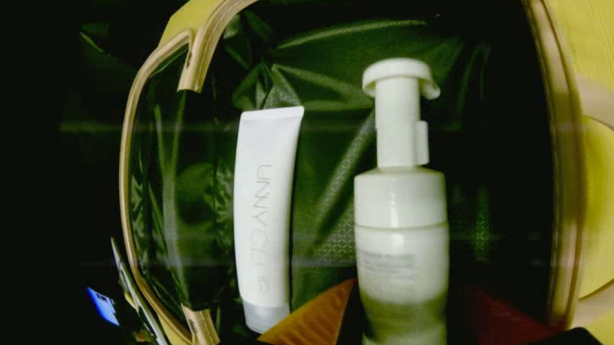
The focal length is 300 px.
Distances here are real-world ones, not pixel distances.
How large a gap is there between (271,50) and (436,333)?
240 mm

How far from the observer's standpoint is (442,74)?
0.167 m

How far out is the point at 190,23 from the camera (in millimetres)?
328

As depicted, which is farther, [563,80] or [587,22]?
[587,22]

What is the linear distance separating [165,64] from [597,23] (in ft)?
1.471

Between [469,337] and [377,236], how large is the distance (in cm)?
5.1

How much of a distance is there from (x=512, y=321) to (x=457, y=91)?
0.495 feet

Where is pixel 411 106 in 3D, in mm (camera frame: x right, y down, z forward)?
(34, -25, 94)

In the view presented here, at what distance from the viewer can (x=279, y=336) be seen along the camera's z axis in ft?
0.292

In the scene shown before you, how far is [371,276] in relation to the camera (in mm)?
95

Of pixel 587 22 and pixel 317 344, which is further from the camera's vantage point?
pixel 587 22

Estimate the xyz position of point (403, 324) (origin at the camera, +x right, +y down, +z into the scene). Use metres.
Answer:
(0.030, 0.061, 0.089)

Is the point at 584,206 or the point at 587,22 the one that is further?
the point at 587,22

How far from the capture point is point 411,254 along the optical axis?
0.087m

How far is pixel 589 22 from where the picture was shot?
11.5 centimetres

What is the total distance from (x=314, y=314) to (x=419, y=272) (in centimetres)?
4.6

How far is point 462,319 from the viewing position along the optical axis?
0.287 feet

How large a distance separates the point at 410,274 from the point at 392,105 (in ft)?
0.210

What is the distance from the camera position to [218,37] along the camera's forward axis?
0.211 meters

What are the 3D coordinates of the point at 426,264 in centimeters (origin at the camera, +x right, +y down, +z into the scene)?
(3.7, 3.4, 8.6)

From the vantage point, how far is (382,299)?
9.3 cm
